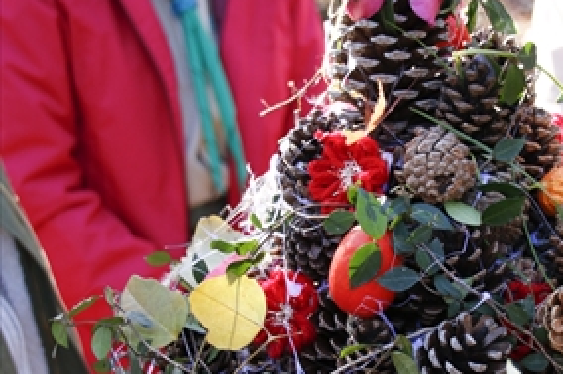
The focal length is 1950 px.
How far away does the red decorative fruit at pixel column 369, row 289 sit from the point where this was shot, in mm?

It's about 1142 mm away.

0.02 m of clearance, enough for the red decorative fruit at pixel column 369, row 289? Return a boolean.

False

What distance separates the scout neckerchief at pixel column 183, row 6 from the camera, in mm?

It's 2116 mm away.

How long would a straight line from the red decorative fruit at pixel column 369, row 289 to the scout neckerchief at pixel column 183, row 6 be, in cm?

I get 103.8 cm.

